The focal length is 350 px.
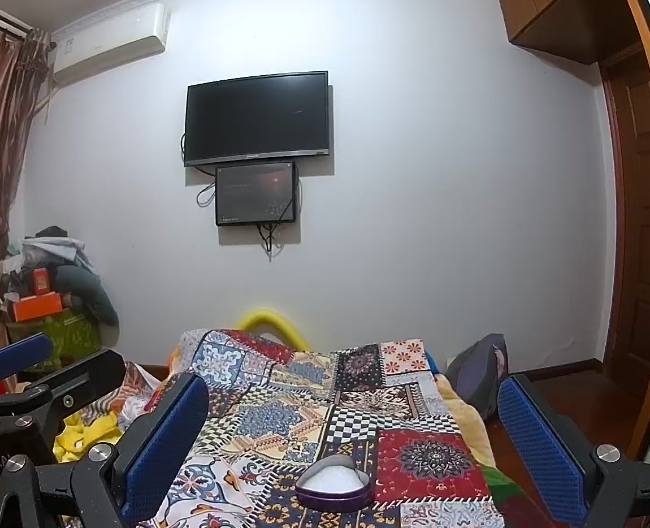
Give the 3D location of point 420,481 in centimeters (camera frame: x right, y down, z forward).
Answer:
(12.7, 29.9, 40.0)

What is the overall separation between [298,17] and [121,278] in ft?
5.681

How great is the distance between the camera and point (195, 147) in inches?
62.60

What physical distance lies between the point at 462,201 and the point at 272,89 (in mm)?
1104

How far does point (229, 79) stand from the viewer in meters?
1.553

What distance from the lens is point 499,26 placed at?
60.41 inches

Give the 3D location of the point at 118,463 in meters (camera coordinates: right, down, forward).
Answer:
(-0.053, 0.048, 0.065)

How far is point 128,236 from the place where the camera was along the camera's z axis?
171.1cm

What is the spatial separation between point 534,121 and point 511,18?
2.152ft

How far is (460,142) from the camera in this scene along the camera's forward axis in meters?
1.627

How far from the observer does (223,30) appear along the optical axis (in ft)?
5.205

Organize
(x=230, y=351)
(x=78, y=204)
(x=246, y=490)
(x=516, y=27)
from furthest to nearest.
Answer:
(x=78, y=204) > (x=516, y=27) > (x=230, y=351) > (x=246, y=490)

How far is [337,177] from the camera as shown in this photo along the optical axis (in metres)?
1.664

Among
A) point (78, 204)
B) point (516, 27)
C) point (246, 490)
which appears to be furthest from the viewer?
point (78, 204)

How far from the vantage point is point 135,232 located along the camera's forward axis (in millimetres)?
1708

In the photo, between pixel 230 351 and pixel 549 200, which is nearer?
pixel 230 351

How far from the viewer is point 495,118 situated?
1.607 meters

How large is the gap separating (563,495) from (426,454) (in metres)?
0.477

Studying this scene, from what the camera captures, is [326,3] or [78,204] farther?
[78,204]

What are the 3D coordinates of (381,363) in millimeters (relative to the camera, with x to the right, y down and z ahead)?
(162, 286, 972)

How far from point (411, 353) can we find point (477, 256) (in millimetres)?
928

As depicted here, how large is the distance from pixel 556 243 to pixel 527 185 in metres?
0.379

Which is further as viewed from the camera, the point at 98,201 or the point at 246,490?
the point at 98,201
